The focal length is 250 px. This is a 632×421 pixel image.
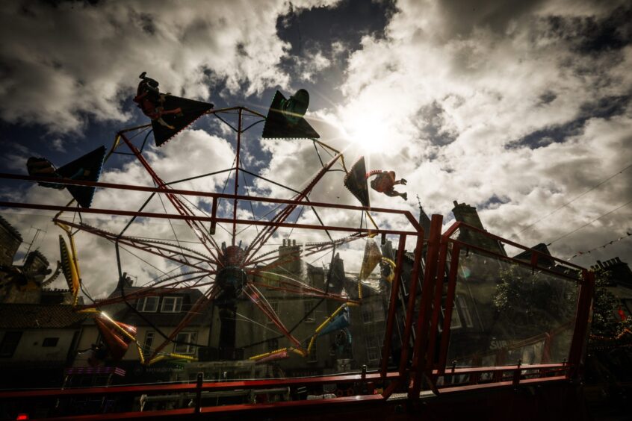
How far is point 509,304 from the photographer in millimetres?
5691

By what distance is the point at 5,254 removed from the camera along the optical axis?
2462cm

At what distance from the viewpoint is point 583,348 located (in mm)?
5934

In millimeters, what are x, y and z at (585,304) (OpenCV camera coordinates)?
(6473, 2254, 6117)

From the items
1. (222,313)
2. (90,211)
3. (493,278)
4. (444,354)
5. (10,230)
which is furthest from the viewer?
(10,230)

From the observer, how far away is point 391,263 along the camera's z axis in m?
9.38

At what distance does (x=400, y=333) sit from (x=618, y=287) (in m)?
30.5

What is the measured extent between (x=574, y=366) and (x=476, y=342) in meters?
2.35

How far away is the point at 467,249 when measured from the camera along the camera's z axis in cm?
482

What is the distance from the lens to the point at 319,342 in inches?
1177

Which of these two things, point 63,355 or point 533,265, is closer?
point 533,265

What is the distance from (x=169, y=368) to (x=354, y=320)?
65.2ft

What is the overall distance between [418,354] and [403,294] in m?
22.3

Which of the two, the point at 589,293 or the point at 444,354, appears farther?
the point at 589,293

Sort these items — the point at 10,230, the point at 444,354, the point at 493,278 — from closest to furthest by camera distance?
the point at 444,354, the point at 493,278, the point at 10,230

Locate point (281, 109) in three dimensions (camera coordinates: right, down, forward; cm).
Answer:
(-116, -337, 848)

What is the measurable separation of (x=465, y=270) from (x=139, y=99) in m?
9.61

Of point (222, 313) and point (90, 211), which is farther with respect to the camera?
point (222, 313)

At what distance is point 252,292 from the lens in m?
12.1

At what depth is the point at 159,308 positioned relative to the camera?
2952 cm

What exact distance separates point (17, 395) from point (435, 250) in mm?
5144

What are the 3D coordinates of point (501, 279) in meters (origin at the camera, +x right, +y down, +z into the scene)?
(3.95, 1.47, 5.41)

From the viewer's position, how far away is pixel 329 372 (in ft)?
92.8
